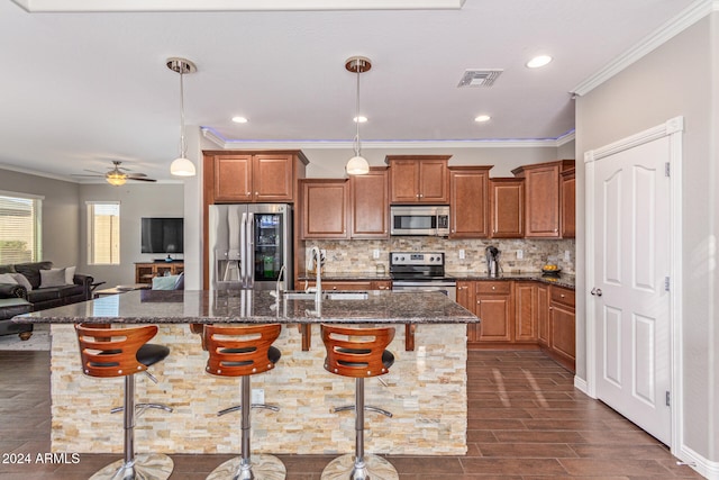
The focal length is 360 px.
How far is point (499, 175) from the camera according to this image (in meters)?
5.02

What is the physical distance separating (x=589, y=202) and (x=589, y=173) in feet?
0.83

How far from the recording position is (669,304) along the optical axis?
230cm

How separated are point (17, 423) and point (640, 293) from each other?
4.64 m

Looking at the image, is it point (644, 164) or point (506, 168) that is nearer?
point (644, 164)

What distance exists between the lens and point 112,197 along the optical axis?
8422 millimetres

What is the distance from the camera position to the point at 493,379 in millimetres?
3523

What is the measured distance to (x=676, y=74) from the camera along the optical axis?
2.27 metres

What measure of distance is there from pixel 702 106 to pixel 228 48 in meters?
3.01

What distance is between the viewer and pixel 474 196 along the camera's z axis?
185 inches

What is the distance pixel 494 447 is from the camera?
94.1 inches

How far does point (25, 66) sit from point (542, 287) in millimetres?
5348

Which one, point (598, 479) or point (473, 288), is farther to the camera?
point (473, 288)

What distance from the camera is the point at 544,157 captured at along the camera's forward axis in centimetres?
499

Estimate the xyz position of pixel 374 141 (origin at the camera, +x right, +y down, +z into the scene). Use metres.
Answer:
(0.21, -1.36, 4.95)

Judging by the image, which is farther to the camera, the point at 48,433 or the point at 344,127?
the point at 344,127

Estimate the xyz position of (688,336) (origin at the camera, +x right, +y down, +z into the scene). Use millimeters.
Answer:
(2000, 588, 2184)

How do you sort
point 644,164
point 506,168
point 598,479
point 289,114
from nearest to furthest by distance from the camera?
point 598,479
point 644,164
point 289,114
point 506,168

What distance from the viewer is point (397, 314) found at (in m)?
2.02

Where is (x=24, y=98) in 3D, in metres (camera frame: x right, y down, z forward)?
(-3.19, -1.35, 3.42)

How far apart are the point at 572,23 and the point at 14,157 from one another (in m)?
8.03

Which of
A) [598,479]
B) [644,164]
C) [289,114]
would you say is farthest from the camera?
[289,114]

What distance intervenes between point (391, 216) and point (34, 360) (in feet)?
14.6
